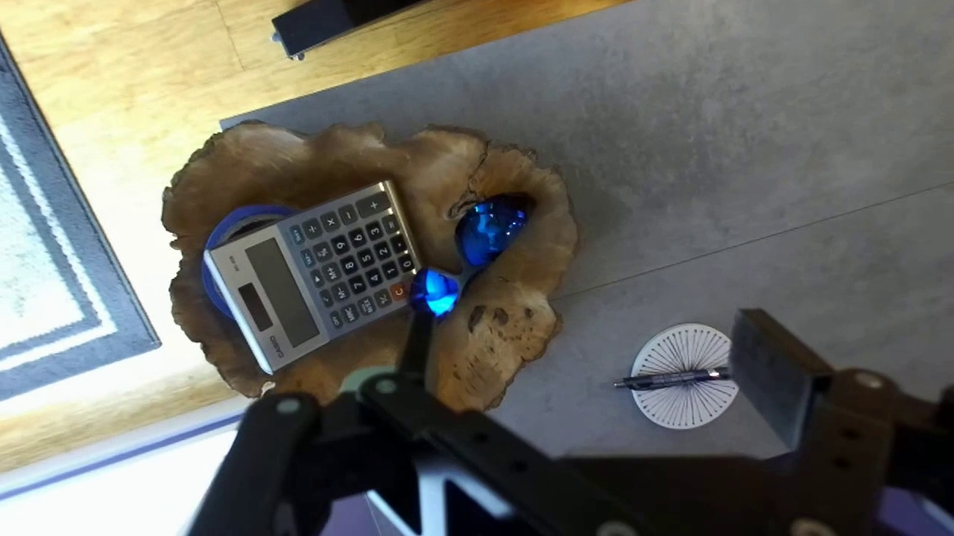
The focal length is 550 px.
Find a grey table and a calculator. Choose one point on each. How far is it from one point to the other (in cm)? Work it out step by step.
Grey table: pixel (715, 126), depth ~ 46.5 cm
Calculator: pixel (350, 275), depth ~ 42.9 cm
Offset across the image ~ 32.7 cm
Depth offset = 46.5 - 42.9 = 3.6 cm
Distance = sqrt(offset across the image**2 + depth offset**2) = sqrt(32.7**2 + 3.6**2) = 32.9 cm
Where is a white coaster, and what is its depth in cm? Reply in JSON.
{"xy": [682, 413], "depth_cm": 51.2}
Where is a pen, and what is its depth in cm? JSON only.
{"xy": [655, 381], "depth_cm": 50.2}
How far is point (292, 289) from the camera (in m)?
0.411
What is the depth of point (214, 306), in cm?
42.1
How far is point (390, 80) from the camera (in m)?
0.440
